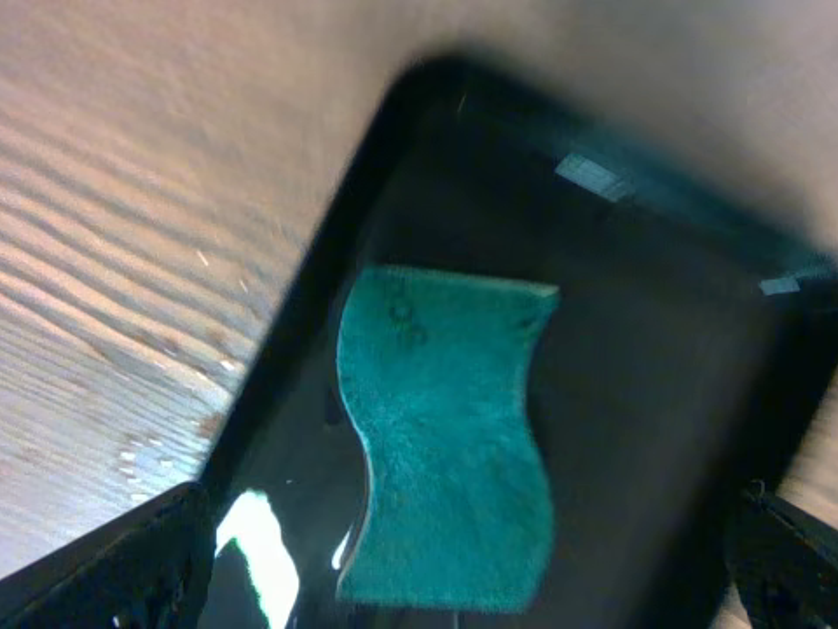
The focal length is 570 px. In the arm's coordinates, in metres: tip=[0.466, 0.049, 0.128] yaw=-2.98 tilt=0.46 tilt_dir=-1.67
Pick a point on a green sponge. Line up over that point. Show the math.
Green sponge: pixel (439, 329)
Where the gripper would land: (431, 409)
Offset right in the image ≈ 0.002 m
Offset up in the image ≈ 0.028 m
Image right, in the arm's axes = (cos(yaw), sin(yaw)) = (cos(-2.98), sin(-2.98)) = (-0.987, -0.161)
Image up, in the arm's axes = (-sin(yaw), cos(yaw)) = (0.161, -0.987)
Move = offset right × image right + offset up × image up = 0.002 × (-0.987, -0.161) + 0.028 × (0.161, -0.987) = (0.003, -0.028) m
New position = tip + move = (0.466, 0.049) + (0.003, -0.028) = (0.469, 0.021) m
Distance to move = √(0.003² + (-0.028)²) = 0.028 m
Lined up already (within 0.02 m)? 0.028 ≥ 0.02, so no
